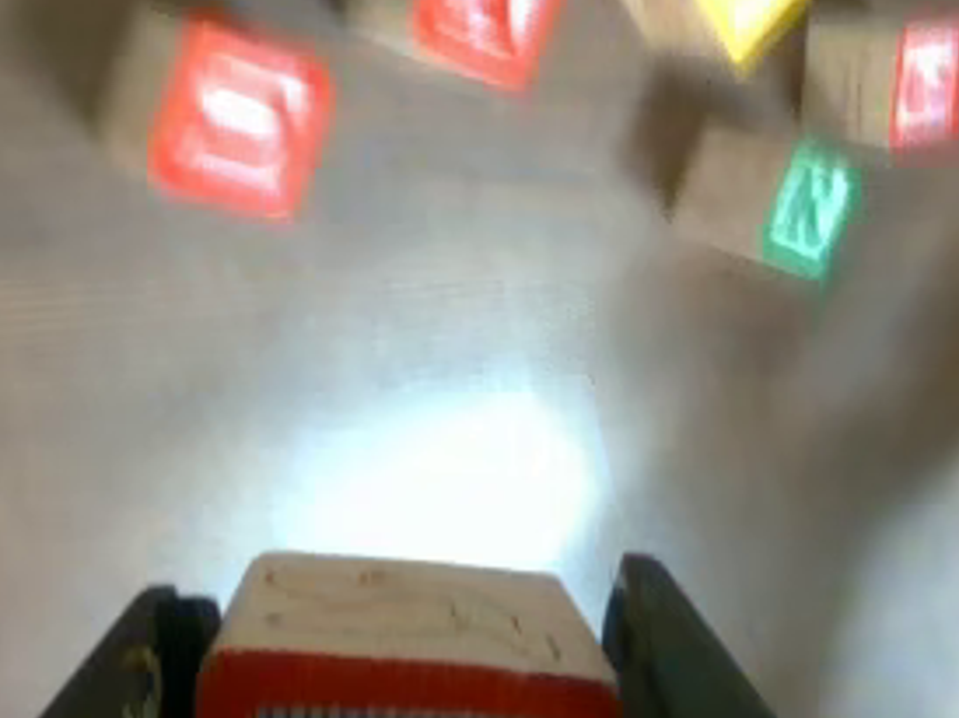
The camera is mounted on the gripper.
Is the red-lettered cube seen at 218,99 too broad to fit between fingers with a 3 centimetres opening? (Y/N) Y
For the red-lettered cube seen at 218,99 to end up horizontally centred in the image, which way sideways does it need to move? right
